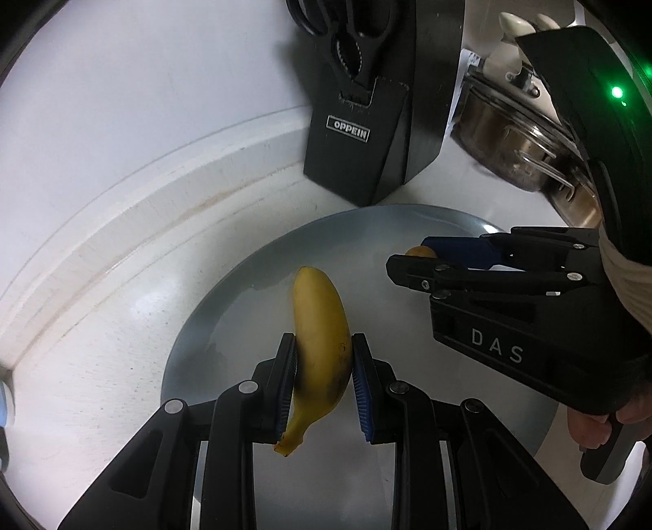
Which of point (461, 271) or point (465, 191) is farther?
point (465, 191)

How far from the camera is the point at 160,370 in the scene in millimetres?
137

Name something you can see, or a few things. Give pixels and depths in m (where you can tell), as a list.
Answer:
- banana (322, 338): 0.103 m
- white counter (102, 326)

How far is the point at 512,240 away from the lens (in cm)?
11.4

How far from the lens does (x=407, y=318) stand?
0.164 metres

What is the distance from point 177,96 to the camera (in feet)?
0.435

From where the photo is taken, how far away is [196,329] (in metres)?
0.133

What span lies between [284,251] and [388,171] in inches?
4.59

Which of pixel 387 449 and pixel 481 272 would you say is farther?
pixel 387 449

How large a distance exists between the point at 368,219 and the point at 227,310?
4.79 inches

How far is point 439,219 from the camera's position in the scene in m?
0.197

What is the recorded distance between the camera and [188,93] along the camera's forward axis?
0.450ft

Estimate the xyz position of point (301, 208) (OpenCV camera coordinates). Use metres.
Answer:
(-0.019, -0.062, 0.222)

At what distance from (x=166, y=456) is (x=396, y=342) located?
0.470 feet

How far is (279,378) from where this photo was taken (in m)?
0.079

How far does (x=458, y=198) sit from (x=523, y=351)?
0.256m

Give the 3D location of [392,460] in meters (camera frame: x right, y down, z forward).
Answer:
(0.040, 0.107, 0.114)

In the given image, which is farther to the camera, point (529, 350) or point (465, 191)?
point (465, 191)
